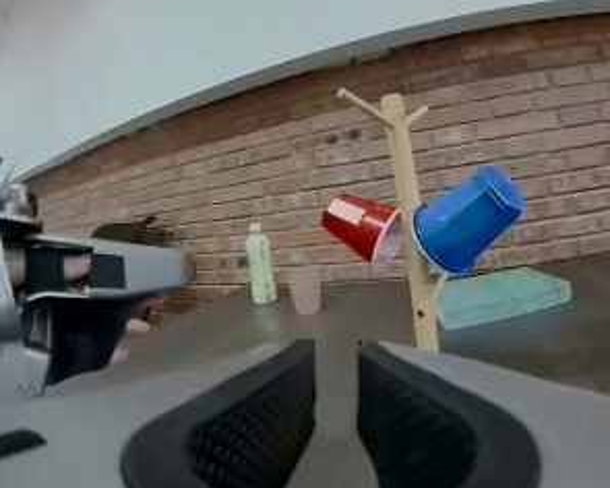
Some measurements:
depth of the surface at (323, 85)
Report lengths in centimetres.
89.6 centimetres.
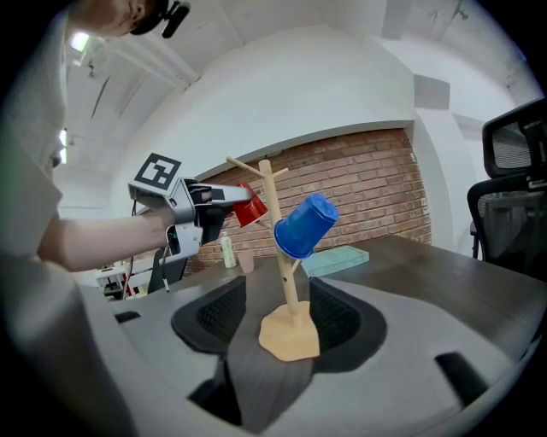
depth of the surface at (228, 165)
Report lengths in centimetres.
85.2 centimetres.
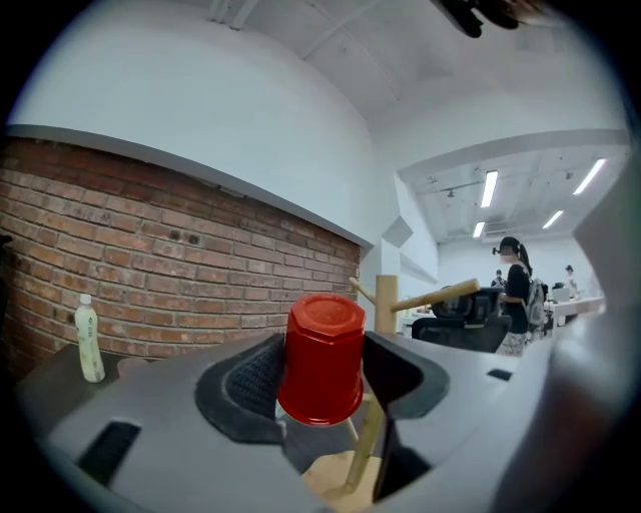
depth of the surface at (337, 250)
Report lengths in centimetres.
101.1 centimetres.
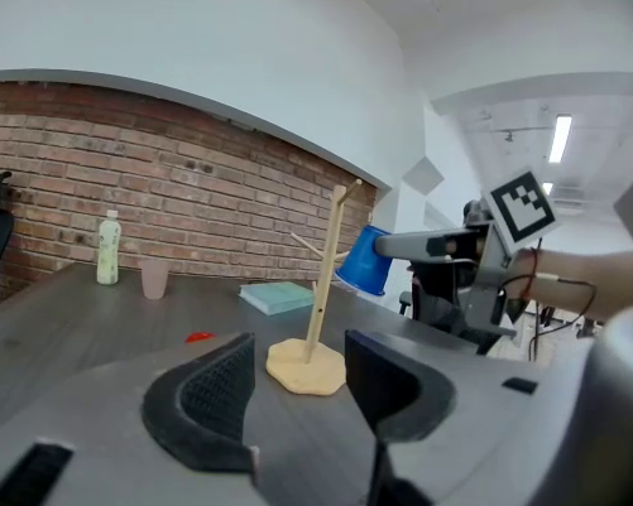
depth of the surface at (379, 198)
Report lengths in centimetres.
126.4 centimetres.
